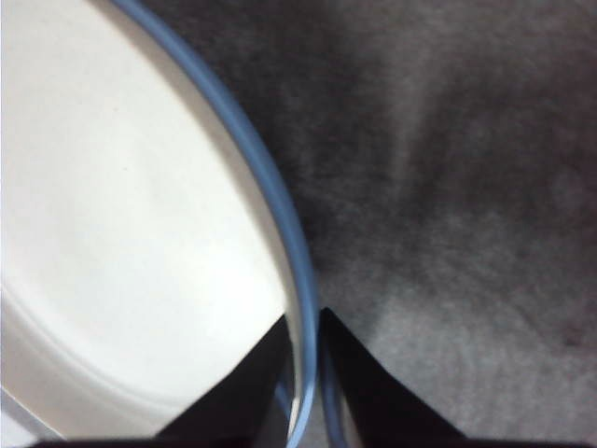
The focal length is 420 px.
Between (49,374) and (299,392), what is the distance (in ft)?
0.529

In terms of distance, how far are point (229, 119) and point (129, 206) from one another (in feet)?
0.237

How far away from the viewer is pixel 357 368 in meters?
0.087

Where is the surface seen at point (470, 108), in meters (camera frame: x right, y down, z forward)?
(0.039, -0.027, 0.100)

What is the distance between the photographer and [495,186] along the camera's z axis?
10.3cm

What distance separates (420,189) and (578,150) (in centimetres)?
3.6

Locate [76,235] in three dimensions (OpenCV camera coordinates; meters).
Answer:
(-0.096, 0.005, 0.177)

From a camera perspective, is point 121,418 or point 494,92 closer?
point 494,92

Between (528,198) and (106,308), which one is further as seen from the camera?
(106,308)

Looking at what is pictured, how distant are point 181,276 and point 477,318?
103 mm

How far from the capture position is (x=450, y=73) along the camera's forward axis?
9.9 cm

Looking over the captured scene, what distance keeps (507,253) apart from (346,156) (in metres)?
0.049

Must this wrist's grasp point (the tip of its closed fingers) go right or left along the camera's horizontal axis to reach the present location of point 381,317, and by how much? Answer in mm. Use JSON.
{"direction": "right", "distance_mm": 23}

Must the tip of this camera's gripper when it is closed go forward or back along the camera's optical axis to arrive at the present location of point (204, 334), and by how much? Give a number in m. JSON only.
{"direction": "forward", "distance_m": 0.042}

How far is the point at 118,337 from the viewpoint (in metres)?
0.194

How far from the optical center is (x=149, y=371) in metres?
0.193

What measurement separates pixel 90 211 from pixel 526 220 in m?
0.153

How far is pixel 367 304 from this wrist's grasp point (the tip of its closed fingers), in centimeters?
2.2

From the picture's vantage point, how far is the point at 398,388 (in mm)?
79

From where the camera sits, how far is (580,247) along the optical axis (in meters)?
0.099

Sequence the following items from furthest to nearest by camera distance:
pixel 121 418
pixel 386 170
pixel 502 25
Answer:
pixel 121 418 → pixel 386 170 → pixel 502 25

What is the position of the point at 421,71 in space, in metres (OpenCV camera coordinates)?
(0.028, -0.037, 0.102)

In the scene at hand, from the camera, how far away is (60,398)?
0.209 metres

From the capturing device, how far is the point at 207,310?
0.158m

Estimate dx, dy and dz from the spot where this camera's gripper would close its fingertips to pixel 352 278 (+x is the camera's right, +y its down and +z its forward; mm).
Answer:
(14, -12, 10)

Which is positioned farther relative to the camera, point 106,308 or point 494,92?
point 106,308

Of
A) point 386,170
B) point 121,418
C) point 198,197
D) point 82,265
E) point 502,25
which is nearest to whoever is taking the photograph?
point 502,25
